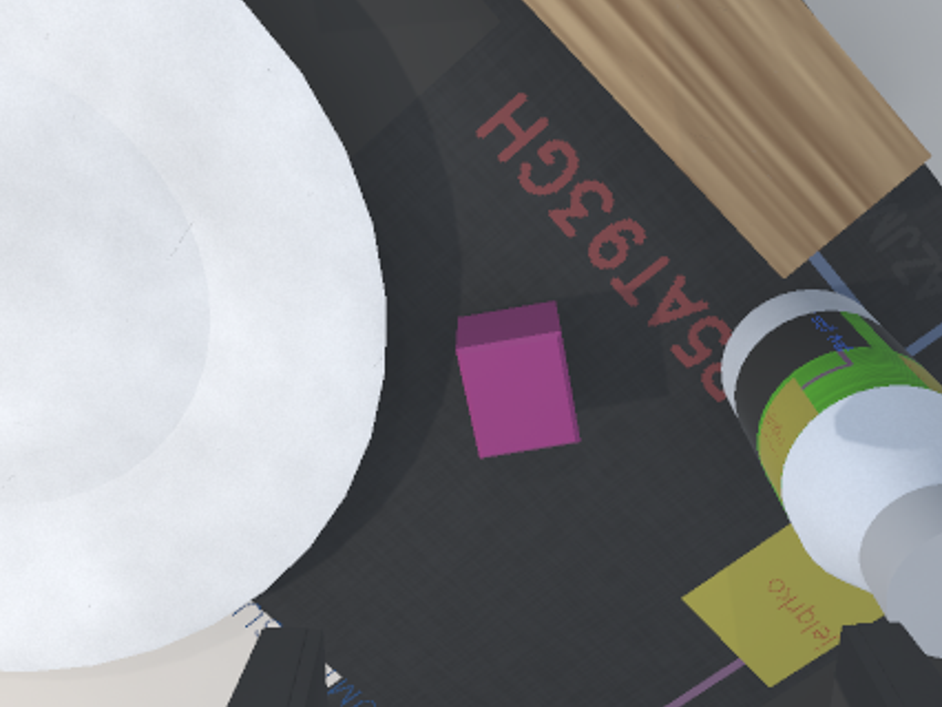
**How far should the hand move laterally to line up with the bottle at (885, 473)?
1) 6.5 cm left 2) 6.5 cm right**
2

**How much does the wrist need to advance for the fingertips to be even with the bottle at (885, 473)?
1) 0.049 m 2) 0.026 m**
1

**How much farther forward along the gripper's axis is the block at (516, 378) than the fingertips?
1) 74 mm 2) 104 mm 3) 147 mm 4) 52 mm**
2

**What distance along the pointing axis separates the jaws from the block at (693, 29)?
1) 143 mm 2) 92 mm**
2

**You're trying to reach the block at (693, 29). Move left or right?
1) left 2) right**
2

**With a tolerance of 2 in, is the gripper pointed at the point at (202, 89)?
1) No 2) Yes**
1

